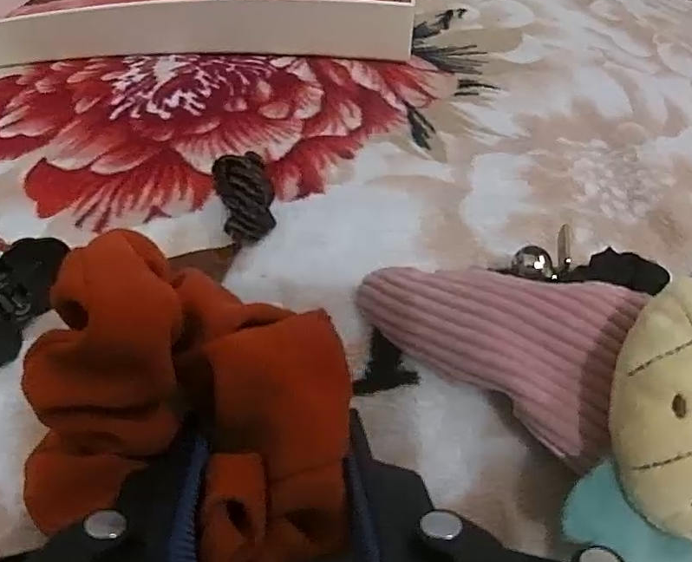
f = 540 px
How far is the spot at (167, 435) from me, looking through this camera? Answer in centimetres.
9.6
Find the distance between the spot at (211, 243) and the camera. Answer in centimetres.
17.8
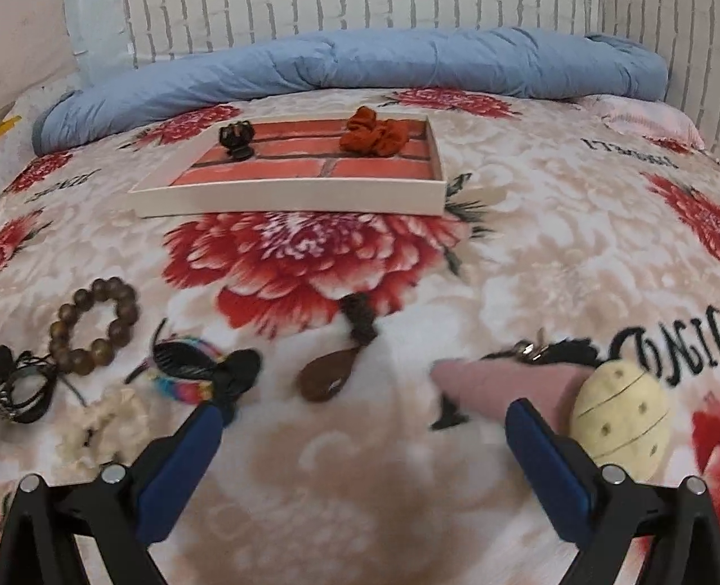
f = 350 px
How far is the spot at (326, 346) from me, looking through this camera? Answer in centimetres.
20.2
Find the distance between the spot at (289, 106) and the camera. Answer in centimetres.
62.6
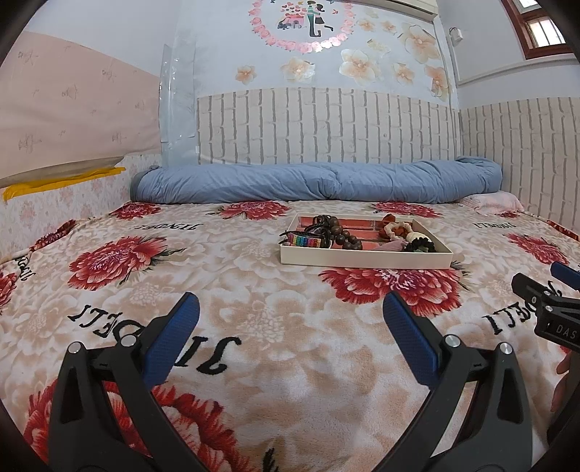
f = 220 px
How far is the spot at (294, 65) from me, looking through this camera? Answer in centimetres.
110.8
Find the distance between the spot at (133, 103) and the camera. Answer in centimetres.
84.3
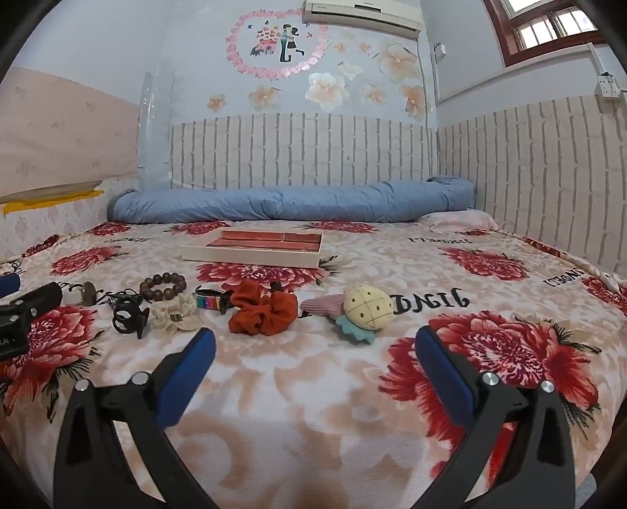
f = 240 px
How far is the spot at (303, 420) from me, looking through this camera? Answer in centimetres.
14.8
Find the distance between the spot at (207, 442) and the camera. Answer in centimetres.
11.9
